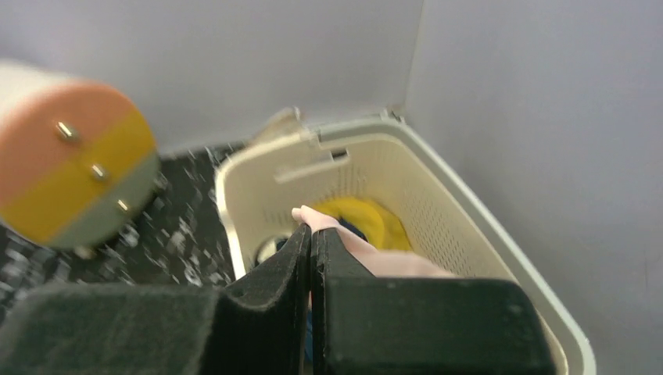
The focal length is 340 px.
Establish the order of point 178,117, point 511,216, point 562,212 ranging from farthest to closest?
point 178,117
point 511,216
point 562,212

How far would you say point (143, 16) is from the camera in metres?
0.538

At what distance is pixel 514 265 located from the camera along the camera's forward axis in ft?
1.100

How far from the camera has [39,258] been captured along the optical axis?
0.540 meters

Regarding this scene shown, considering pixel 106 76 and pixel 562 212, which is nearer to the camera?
pixel 562 212

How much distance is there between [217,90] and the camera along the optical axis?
66.4cm

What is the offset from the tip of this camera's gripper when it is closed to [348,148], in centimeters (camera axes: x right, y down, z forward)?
(3.1, -7.8, 32.9)

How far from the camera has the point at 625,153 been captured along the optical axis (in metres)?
0.332

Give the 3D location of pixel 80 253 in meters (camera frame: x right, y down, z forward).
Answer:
(-0.396, 0.099, 0.529)

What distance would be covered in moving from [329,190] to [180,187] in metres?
0.303

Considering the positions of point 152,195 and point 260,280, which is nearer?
point 260,280

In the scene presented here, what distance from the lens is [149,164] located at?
56.9 centimetres

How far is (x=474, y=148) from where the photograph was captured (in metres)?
0.563

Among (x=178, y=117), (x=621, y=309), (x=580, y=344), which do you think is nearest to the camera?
(x=580, y=344)

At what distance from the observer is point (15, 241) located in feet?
1.837

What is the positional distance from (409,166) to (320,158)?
0.124 meters

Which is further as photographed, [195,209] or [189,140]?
[189,140]

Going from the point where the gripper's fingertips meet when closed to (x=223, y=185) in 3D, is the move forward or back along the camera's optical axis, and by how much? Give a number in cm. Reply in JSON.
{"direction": "forward", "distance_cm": 23.5}

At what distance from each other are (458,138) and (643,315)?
1.158 ft

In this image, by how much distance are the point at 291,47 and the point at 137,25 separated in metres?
0.256

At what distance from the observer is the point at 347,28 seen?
63.9 centimetres

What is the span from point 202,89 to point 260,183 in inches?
12.31

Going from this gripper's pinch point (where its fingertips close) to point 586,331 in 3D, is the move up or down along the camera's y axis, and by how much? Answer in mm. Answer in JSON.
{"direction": "down", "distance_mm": 156}

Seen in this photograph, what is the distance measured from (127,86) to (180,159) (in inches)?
6.35

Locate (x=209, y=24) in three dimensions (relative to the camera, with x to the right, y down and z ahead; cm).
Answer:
(-20.9, -28.3, 57.2)

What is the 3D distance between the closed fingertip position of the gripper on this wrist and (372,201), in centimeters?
40.8

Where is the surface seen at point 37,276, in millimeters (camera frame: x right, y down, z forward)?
(-456, 133, 519)
